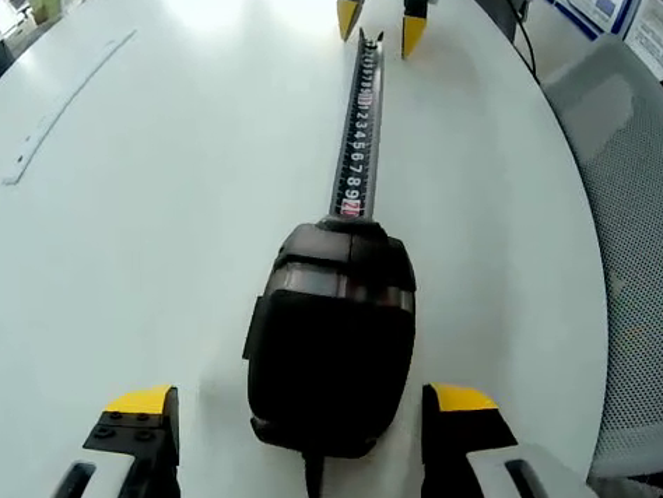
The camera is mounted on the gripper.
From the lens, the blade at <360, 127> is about 21 cm away.
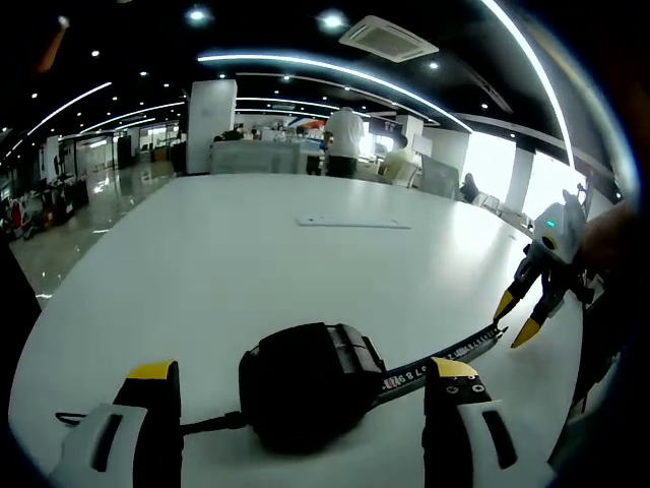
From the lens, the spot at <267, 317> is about 21 cm away.
